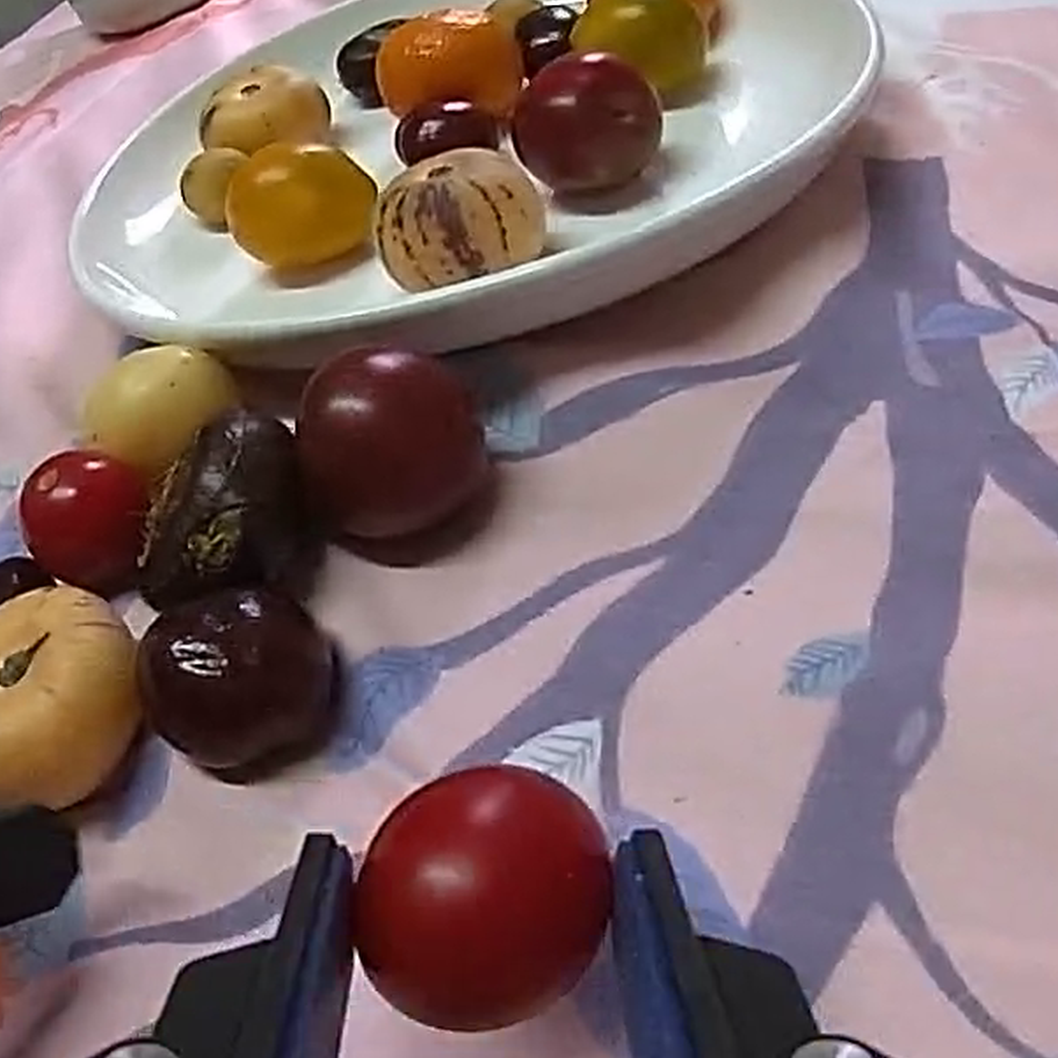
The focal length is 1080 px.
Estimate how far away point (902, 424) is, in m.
0.21
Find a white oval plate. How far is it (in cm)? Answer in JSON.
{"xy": [802, 51], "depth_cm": 29.9}
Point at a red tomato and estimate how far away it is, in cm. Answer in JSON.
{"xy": [480, 907], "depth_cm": 11.4}
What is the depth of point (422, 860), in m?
0.12
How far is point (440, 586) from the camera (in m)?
0.21
